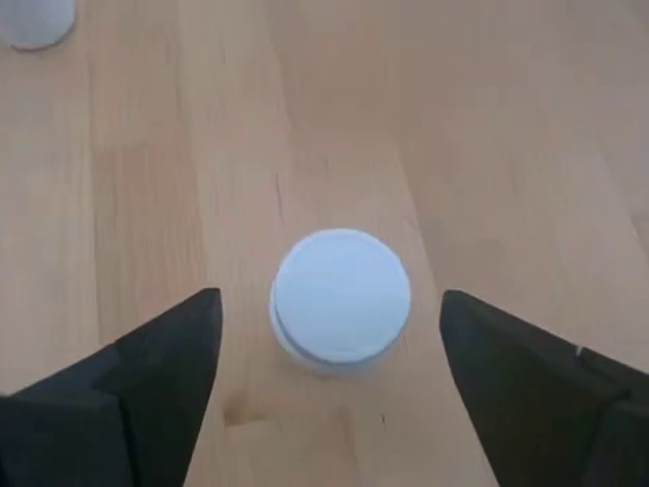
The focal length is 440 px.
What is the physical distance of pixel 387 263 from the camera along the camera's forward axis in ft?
0.357

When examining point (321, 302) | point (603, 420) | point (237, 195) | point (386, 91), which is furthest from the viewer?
point (386, 91)

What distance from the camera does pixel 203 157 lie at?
0.199 meters

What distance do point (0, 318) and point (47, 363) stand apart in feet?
0.095

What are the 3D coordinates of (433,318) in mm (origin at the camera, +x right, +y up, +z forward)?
(44, -31, 184)

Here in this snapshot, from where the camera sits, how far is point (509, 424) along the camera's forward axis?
0.264 ft

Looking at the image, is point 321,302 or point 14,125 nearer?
point 321,302

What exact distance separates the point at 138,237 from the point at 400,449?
0.450 ft

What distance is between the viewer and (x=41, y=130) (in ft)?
0.648

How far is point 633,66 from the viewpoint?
228 mm

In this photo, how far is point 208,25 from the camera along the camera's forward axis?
0.725 ft

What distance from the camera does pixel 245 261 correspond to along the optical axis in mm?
185

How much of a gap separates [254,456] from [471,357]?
0.347ft

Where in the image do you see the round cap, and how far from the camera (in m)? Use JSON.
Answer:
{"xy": [340, 294], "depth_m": 0.106}

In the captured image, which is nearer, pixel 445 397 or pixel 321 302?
pixel 321 302

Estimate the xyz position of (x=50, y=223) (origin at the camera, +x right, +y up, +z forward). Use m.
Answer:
(-0.121, 0.009, 0.184)

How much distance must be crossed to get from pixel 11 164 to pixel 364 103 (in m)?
0.168

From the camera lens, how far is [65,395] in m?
0.055
